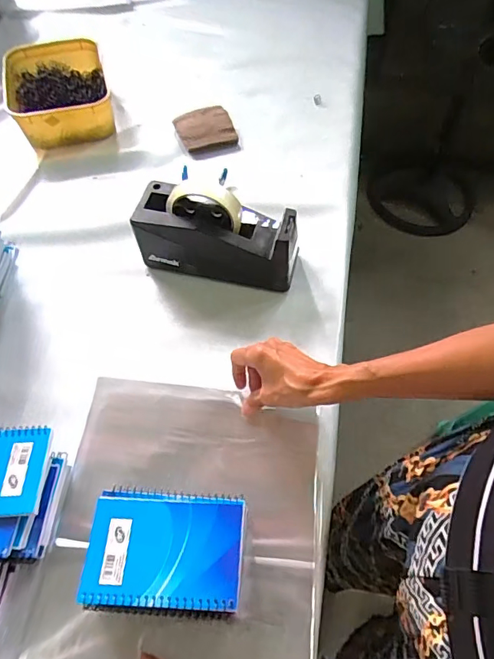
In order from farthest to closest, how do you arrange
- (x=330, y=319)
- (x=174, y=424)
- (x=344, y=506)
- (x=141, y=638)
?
1. (x=344, y=506)
2. (x=330, y=319)
3. (x=174, y=424)
4. (x=141, y=638)

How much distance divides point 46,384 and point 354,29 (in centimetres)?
94.2

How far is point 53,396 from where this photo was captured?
550 millimetres

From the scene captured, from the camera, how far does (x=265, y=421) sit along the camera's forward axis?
20.38 inches

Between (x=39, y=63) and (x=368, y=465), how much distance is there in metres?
1.255

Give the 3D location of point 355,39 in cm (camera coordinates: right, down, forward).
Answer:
(22.8, -60.8, 94.1)

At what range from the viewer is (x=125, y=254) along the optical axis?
652 millimetres

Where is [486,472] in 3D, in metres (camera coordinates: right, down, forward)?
(0.181, 0.108, 0.342)

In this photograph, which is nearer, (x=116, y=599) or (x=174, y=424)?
(x=116, y=599)

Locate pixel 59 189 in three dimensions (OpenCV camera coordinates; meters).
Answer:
(-0.298, -0.223, 0.733)

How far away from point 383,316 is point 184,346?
1.309 metres

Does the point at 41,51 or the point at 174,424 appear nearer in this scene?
the point at 174,424

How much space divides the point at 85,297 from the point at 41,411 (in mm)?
167

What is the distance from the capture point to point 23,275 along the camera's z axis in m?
0.647

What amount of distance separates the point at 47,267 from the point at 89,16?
0.728 metres

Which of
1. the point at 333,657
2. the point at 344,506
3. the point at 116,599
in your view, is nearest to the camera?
the point at 116,599

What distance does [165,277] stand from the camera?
62.9cm

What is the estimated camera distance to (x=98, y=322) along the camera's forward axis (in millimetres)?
609

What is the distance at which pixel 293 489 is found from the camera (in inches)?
19.19

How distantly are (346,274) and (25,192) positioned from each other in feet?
1.681

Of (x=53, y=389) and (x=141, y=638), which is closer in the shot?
(x=141, y=638)

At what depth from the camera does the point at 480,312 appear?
5.546 ft

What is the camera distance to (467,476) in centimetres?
35.1
